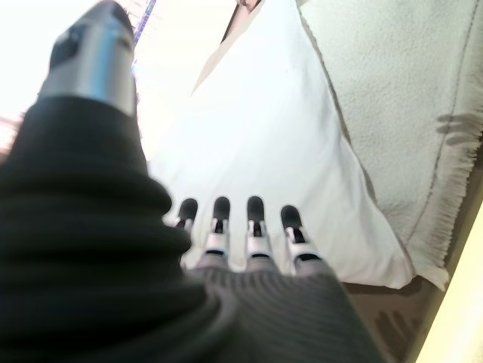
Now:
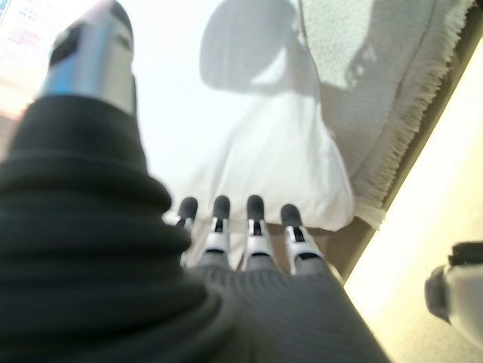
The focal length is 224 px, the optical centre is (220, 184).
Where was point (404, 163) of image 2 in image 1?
[460, 223]
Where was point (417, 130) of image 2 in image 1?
[464, 195]
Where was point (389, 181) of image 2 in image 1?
[446, 241]
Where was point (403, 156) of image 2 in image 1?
[456, 218]
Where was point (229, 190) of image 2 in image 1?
hidden
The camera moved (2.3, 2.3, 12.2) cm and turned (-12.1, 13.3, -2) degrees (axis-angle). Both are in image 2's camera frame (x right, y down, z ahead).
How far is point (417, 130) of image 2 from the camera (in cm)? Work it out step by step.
Match in image 1: (464, 195)
Lens distortion: too large to triangulate
Estimated depth ≈ 35.4 cm
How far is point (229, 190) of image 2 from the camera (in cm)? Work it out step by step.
Match in image 1: hidden, so can't triangulate
Estimated depth ≈ 31.1 cm
